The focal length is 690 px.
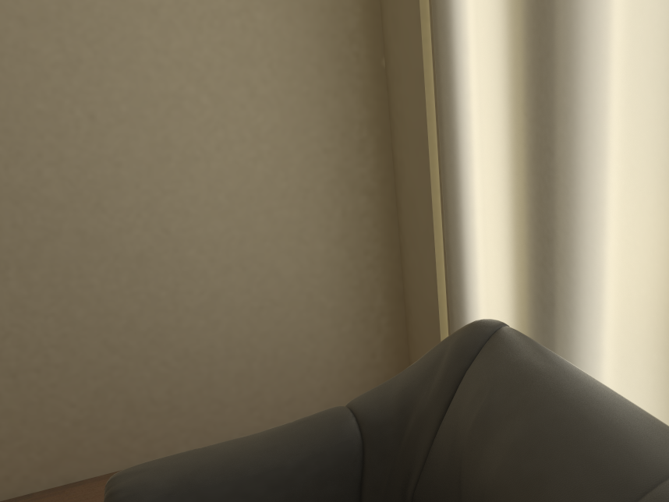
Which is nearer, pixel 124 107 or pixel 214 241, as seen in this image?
pixel 124 107

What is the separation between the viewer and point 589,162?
132 centimetres

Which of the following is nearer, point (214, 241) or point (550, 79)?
point (550, 79)

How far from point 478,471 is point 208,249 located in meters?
1.50

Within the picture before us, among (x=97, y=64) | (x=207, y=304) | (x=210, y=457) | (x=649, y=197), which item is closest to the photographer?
(x=649, y=197)

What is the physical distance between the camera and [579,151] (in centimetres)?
135

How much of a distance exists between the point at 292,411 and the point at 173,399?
45 cm

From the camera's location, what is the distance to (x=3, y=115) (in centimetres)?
212

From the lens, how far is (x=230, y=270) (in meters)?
2.46

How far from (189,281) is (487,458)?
153cm

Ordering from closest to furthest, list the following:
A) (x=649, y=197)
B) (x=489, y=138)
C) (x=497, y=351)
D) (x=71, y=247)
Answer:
1. (x=649, y=197)
2. (x=497, y=351)
3. (x=489, y=138)
4. (x=71, y=247)

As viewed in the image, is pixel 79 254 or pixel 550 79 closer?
pixel 550 79

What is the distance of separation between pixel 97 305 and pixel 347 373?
964 millimetres

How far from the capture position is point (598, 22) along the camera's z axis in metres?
1.22

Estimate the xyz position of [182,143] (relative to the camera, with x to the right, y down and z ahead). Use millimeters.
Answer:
(-498, -355, 2289)

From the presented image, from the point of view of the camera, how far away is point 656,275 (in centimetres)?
119

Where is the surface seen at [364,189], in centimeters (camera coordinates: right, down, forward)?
(11, -22, 251)

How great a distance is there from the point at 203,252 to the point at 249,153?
14.9 inches

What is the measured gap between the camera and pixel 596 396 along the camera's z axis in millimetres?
1082

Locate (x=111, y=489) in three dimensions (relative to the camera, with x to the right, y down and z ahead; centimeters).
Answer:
(-45, 49, 143)

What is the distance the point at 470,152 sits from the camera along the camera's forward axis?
182cm

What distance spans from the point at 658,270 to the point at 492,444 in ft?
1.38

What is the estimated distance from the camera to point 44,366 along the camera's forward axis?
238 cm
